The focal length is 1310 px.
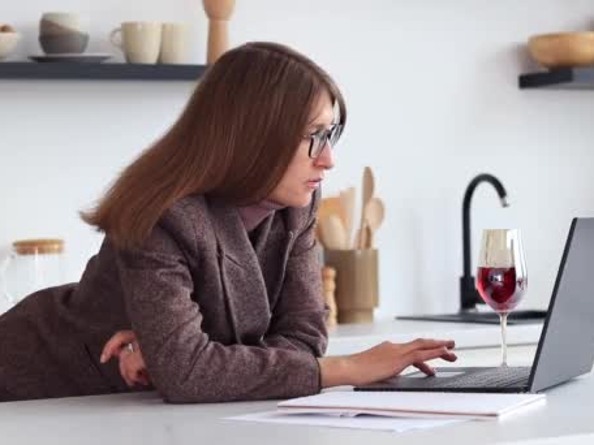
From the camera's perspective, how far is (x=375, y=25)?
12.8 ft

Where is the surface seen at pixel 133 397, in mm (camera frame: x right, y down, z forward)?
(-233, 250, 1867)

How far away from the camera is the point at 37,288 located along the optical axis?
3412 millimetres

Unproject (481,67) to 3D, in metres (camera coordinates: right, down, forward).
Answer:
(0.57, -0.48, 4.04)

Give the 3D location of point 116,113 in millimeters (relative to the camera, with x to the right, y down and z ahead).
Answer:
(-495, -299, 3601)

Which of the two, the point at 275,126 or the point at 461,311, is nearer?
the point at 275,126

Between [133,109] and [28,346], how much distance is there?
1581mm

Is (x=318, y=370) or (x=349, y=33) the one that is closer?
(x=318, y=370)

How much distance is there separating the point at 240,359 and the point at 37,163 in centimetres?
184

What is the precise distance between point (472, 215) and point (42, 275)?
4.47 feet

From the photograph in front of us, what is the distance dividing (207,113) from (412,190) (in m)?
2.02

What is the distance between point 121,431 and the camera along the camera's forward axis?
4.95 feet

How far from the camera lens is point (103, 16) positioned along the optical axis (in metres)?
3.58

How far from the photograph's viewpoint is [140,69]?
3.44 metres

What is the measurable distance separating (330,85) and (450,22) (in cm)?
208

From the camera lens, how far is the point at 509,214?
13.4 feet

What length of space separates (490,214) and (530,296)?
0.96 ft

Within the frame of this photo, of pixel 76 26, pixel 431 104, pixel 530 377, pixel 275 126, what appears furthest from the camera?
pixel 431 104

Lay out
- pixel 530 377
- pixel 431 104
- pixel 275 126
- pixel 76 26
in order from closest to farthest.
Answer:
pixel 530 377 < pixel 275 126 < pixel 76 26 < pixel 431 104

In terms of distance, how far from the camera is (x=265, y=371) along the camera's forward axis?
1.80 meters

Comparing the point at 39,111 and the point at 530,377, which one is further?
the point at 39,111

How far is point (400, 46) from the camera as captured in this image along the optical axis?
3937 mm

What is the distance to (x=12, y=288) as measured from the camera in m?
3.43
